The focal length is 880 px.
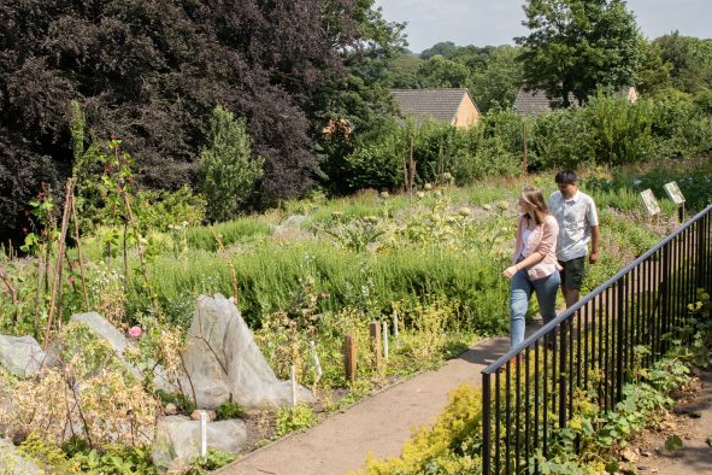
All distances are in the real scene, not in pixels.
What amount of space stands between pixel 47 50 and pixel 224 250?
8169 millimetres

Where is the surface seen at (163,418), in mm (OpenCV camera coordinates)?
(-1387, 1304, 6253)

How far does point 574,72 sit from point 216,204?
72.6ft

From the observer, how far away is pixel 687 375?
6.51 metres

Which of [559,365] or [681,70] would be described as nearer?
[559,365]

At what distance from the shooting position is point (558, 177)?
7677 mm

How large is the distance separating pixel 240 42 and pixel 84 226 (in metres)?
9.26

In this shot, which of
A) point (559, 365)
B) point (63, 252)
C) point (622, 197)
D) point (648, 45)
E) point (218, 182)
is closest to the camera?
point (559, 365)

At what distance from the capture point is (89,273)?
33.1 feet

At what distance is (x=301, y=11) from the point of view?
23.5 m

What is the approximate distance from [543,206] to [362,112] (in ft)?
67.7

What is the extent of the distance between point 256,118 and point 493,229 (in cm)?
1115

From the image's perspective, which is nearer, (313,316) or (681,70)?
(313,316)

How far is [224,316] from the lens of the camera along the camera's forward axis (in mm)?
7093

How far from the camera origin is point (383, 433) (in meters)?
6.38

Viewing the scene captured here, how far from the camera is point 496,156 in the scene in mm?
26078

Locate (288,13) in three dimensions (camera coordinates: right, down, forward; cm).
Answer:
(-181, -602, 2328)

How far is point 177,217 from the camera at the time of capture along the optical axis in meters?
17.2

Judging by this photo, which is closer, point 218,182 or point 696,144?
point 218,182

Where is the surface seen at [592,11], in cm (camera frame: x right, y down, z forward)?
(972, -938, 3707)

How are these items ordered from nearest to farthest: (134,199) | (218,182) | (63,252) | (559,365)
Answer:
(559,365), (63,252), (134,199), (218,182)

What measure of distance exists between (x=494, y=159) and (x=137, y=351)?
19679 mm

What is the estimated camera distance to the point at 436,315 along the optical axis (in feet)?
28.5
